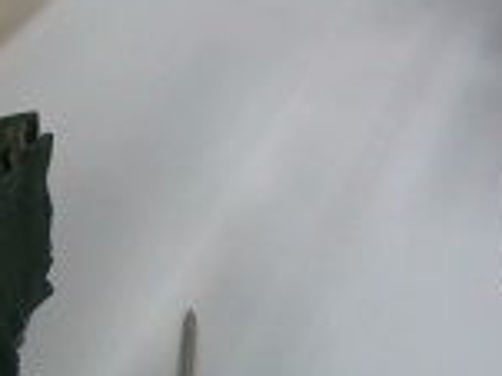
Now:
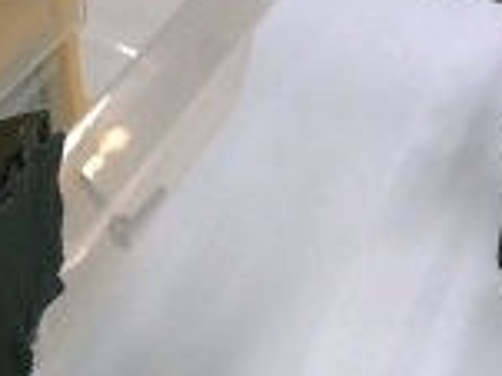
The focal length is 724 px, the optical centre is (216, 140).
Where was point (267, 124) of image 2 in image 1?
out of view
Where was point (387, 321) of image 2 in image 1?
[361, 108]
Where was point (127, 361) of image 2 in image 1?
[51, 123]
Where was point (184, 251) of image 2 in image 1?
[127, 23]
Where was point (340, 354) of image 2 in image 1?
[306, 135]
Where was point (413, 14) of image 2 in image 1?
out of view
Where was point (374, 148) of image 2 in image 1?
out of view
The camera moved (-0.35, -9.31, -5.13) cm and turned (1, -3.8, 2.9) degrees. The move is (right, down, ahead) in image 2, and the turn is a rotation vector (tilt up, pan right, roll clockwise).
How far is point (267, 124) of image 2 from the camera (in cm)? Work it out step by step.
Same point in image 1: out of view, so can't triangulate
Depth ~ 39.6 cm
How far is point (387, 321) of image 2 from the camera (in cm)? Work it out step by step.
Same point in image 1: (361, 108)
Lens distortion: small
With the camera's turn undone = (361, 108) rotated by (-1, 3.8, -2.9) degrees = (410, 112)
Disparity in y = 112 - 321 = -209 px
Pixels from centre = 112 - 140 = -28 px
Depth = (focal length * move down - pixels from centre * move ahead) / disparity = (724 * (-9.31) - (-28) * (-5.13)) / (-209) = (-6740.44 - 143.64) / (-209) = -6884.08 / (-209) = 32.9 cm
